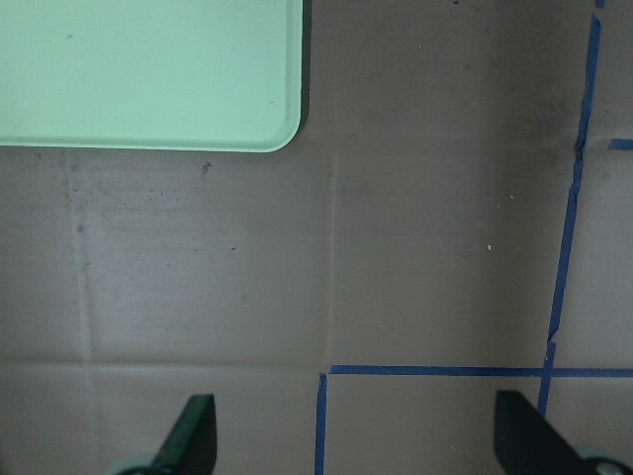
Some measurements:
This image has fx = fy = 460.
### For this image, determine the depth of pixel (468, 356). Measure in inches.
19.0

### For this image, determine the depth of pixel (65, 401). Measure in inches.
19.2

### For this image, determine the depth of pixel (222, 342). Measure in inches.
18.7

### For this image, determine the depth of pixel (67, 302). Measure in inches.
18.3

### For this image, determine the depth of pixel (11, 82). Measure in inches.
16.3

### For this image, determine the depth of pixel (436, 237). Measure in inches.
17.8

